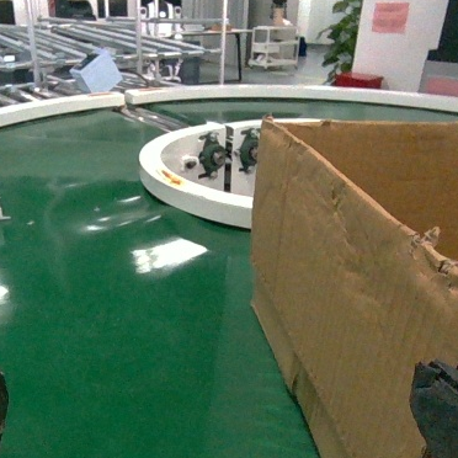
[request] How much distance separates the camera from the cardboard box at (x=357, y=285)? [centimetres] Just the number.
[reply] 27.1
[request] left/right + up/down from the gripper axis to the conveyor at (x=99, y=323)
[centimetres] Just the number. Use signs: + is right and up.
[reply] (-8.2, -23.5)
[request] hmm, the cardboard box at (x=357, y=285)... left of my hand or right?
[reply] right
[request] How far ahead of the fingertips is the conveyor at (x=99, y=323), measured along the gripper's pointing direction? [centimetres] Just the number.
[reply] 34.0
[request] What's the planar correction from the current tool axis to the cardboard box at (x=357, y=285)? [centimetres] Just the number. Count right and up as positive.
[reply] (9.2, -7.3)
